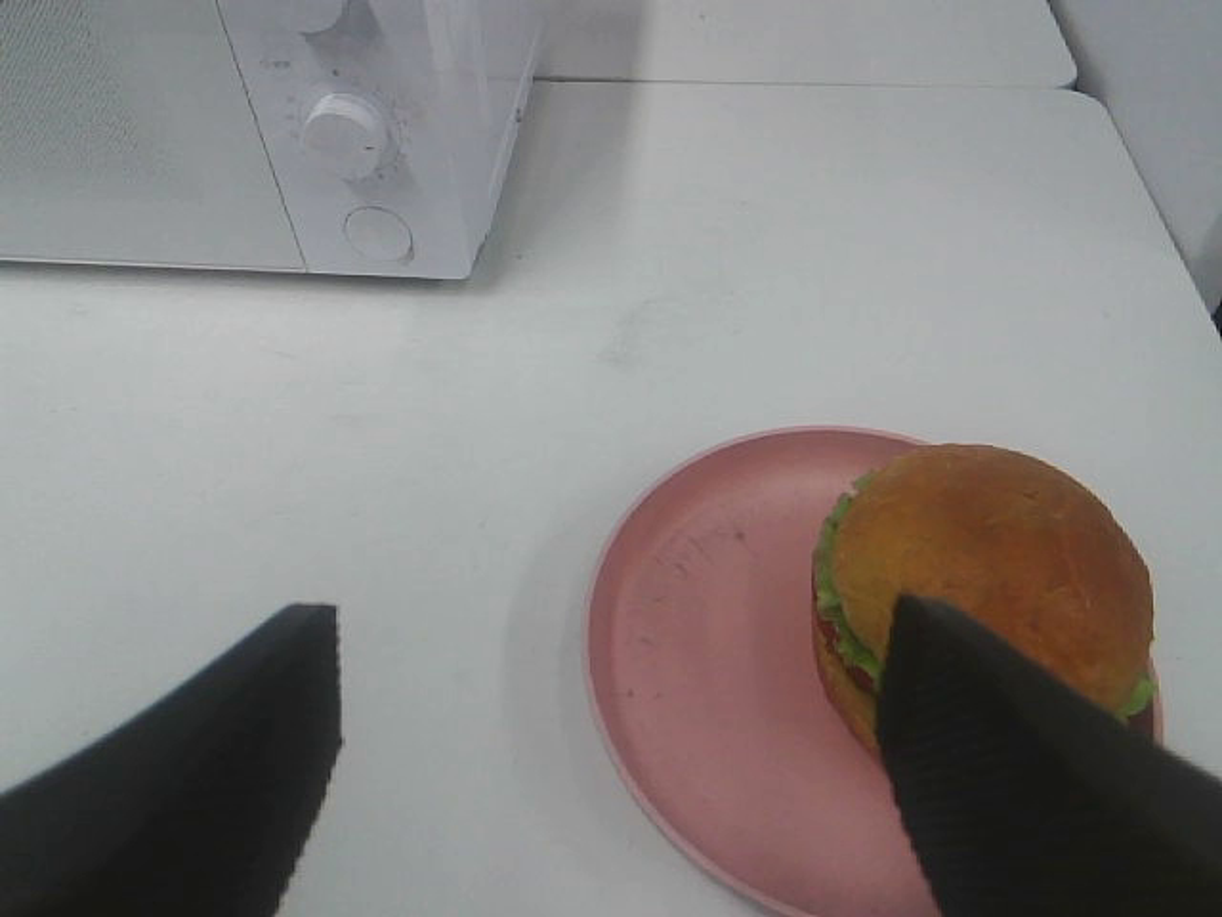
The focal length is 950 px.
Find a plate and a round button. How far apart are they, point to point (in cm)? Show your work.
Plate: pixel (728, 744), depth ≈ 36.5 cm
Round button: pixel (375, 230), depth ≈ 50.8 cm
Offset in the image plane ≈ 28.2 cm
Depth offset = 50.8 − 36.5 = 14.3 cm
Distance = √(offset in the image plane² + depth offset²) = √(28.2² + 14.3²) = 31.6 cm
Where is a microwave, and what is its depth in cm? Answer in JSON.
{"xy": [243, 134], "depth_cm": 47.2}
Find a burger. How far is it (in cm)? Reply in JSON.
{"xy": [986, 530], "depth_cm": 30.3}
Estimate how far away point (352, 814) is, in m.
0.355
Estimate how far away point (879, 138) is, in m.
0.634
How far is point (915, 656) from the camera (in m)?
0.110
